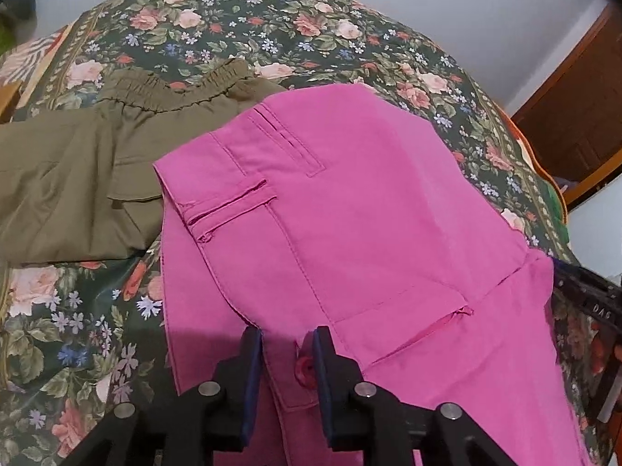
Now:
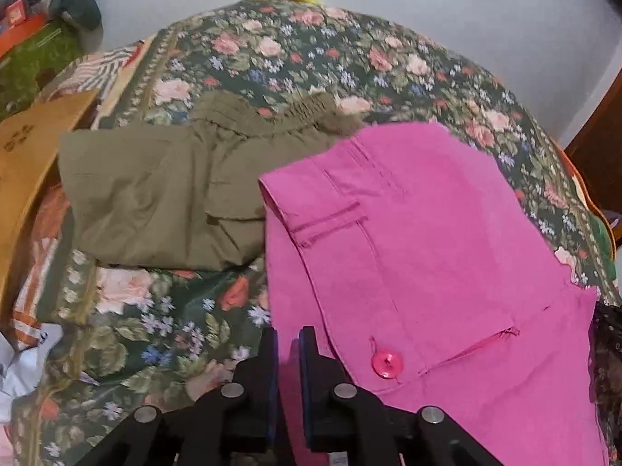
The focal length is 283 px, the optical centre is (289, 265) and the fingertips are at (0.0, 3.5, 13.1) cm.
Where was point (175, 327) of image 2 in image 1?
[86, 323]
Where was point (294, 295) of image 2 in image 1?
[191, 290]
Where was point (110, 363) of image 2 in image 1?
[30, 369]
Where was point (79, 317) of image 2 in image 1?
out of view
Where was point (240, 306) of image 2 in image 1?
[135, 296]
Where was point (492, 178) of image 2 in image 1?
[425, 140]
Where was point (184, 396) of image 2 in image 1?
[95, 397]
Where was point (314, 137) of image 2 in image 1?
[224, 106]
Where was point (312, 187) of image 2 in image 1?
[211, 169]
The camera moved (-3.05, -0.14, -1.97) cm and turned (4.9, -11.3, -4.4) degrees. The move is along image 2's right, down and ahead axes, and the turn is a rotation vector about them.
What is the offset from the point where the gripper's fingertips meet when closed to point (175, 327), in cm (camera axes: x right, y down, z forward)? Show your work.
Match in image 1: (86, 323)
Lens distortion: too large to triangulate
Depth by eye ≈ 22.6 cm
Right of the camera ≈ -9.9 cm
Down from the camera ≈ 5.4 cm
From the fingertips = (right, down, depth) - fingertips = (-9.9, 5.4, 22.6) - (0.0, 3.5, 13.1) = (-9.9, 1.9, 9.5) cm
If I closed now, would that point be between the fingertips? no
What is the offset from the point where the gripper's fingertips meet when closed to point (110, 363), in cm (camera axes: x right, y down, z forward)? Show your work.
Match in image 1: (30, 369)
Lens distortion: too large to triangulate
Depth by eye ≈ 18.1 cm
Right of the camera ≈ -14.2 cm
Down from the camera ≈ 7.8 cm
From the fingertips = (right, down, depth) - fingertips = (-14.2, 7.8, 18.1) - (0.0, 3.5, 13.1) = (-14.2, 4.3, 5.0) cm
If I closed now, would that point be between the fingertips? no
